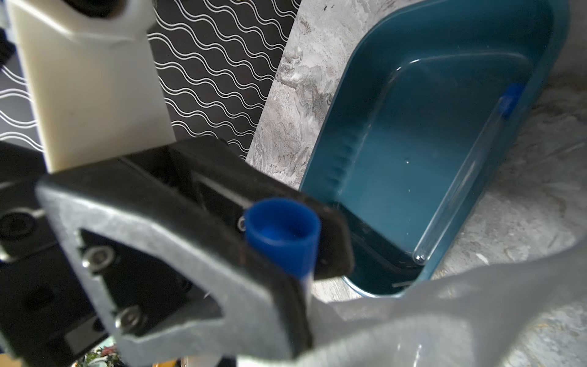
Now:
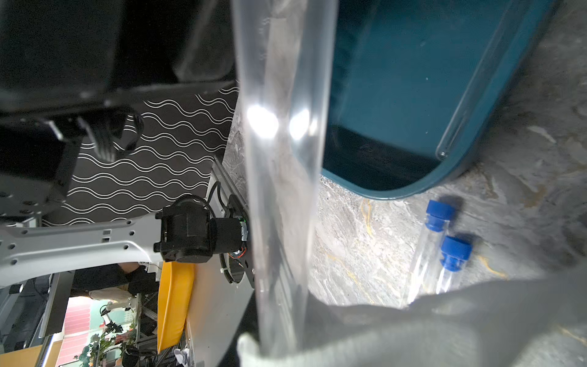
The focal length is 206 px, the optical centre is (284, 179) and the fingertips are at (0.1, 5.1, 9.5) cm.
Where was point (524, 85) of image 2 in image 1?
[475, 221]
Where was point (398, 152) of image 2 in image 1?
[383, 241]
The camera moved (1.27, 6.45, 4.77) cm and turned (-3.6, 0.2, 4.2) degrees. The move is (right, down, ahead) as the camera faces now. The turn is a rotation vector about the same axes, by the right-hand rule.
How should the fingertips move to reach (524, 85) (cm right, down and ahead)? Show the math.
Match in image 1: (475, 221)
Lens distortion: small, but non-square pixels can throw off triangulation
Depth by eye ≈ 12.7 cm
Right of the camera ≈ 14.9 cm
Down from the camera ≈ -5.4 cm
Offset = (right, down, depth) - fingertips = (14.9, -5.4, 12.7) - (0.1, 5.1, 9.5) = (14.8, -10.5, 3.2) cm
Between the fingers? no
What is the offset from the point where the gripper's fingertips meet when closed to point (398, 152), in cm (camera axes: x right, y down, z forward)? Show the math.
Match in image 1: (383, 241)
Lens distortion: small, but non-square pixels can throw off triangulation
Depth by eye ≈ 18.3 cm
Right of the camera = (x - centre x) * depth / focal length = (398 - 284) * 18.3 / 206 = 10.1 cm
Down from the camera = (y - centre y) * depth / focal length = (152 - 179) * 18.3 / 206 = -2.4 cm
Offset = (right, down, depth) - fingertips = (10.1, -2.4, 18.3) - (0.1, 5.1, 9.5) = (10.0, -7.5, 8.8) cm
Between the fingers? no
